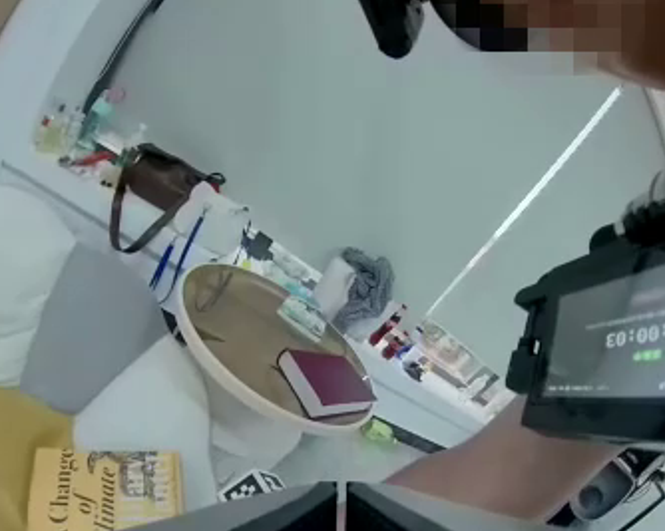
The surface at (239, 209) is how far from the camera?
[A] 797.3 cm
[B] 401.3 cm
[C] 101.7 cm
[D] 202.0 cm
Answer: C
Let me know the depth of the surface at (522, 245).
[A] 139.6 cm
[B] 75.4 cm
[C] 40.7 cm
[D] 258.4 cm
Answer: A
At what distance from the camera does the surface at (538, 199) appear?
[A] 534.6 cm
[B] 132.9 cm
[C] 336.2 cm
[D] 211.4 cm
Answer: B
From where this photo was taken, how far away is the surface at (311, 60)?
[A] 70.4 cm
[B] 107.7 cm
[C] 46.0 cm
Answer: B
